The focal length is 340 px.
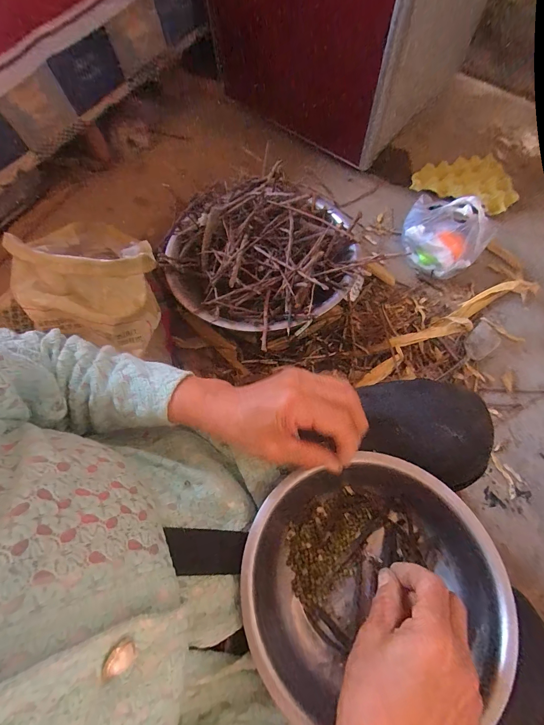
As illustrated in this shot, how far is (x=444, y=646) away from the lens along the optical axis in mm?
197

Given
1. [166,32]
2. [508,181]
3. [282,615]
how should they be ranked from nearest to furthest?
[282,615]
[166,32]
[508,181]

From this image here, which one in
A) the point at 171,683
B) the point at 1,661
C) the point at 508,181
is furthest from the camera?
the point at 508,181

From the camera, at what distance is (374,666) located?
0.669ft

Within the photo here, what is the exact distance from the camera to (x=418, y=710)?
0.186m

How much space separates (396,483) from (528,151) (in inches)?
42.59

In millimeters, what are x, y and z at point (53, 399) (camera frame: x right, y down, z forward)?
(-174, 30, 269)

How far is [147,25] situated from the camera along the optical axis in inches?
26.81

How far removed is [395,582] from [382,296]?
2.143 ft

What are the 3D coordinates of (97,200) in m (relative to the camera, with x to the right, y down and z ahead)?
(-0.464, -0.430, 0.896)

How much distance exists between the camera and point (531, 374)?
30.25 inches

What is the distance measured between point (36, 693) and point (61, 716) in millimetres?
21

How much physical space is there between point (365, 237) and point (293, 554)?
2.528 ft

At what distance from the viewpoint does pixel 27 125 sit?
72.8 centimetres

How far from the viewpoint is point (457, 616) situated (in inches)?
9.11

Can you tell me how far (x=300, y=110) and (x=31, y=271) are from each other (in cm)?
74.3

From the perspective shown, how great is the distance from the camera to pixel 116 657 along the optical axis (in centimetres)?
17.2

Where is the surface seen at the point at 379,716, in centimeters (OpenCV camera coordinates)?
(5.9, 19.7, 18.7)

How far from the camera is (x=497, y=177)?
83.9 centimetres

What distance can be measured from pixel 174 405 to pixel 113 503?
0.093 metres

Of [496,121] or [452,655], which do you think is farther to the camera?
[496,121]

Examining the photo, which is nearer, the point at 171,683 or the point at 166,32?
the point at 171,683

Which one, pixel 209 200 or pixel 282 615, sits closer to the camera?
pixel 282 615
